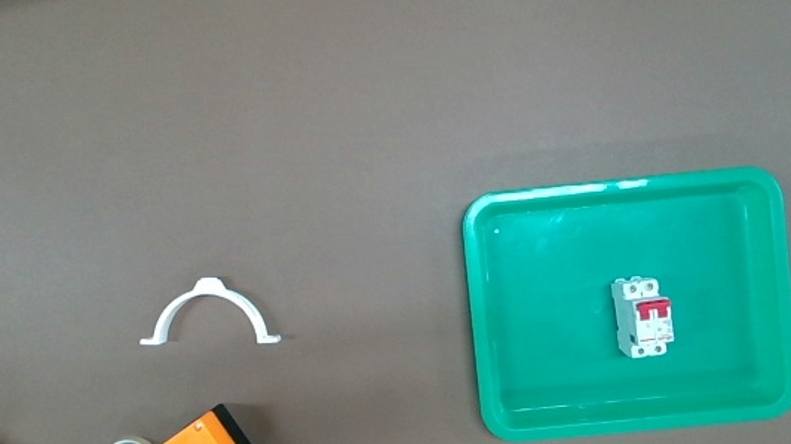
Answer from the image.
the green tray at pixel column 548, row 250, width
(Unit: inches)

13.0 inches

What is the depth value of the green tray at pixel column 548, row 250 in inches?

24.6 inches

